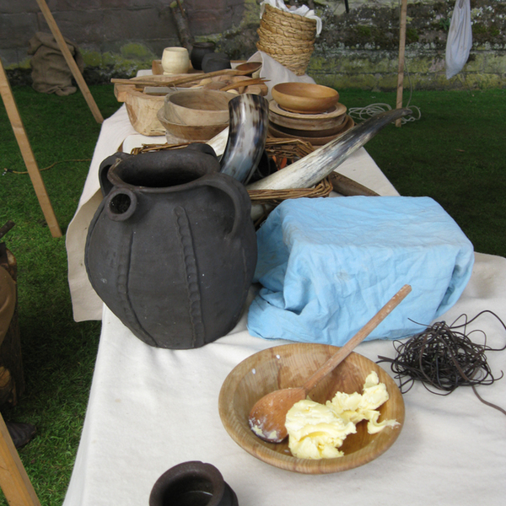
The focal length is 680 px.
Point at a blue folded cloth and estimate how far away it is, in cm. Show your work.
Location: (356, 267)
Edge pixels: (256, 281), (472, 247)
Span in the image = √((472 − 256)² + (281 − 247)²) = 219 px
Physical span ≈ 34.2 cm
Depth = focal length × physical span / span in the image = 680 × 34.2 / 219 = 106.2 cm
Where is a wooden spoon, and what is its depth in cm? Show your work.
Location: (285, 398)
Edge pixels: (255, 432), (410, 287)
Span in the image = √((410 − 255)² + (432 − 287)²) = 212 px
Physical span ≈ 27.8 cm
Depth = focal length × physical span / span in the image = 680 × 27.8 / 212 = 89.2 cm
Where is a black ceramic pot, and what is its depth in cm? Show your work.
Location: (171, 245)
Edge pixels: (158, 153), (186, 348)
Span in the image = √((186 − 158)² + (348 − 153)²) = 197 px
Physical span ≈ 28.1 cm
Depth = focal length × physical span / span in the image = 680 × 28.1 / 197 = 97.0 cm
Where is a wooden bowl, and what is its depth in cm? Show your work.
Location: (294, 375)
Edge pixels: (222, 389), (402, 421)
Span in the image = √((402 − 222)² + (421 − 389)²) = 183 px
Physical span ≈ 24.5 cm
Depth = focal length × physical span / span in the image = 680 × 24.5 / 183 = 91.0 cm
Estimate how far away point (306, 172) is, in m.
1.235
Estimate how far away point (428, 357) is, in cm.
100.9
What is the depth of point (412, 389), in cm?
97.5
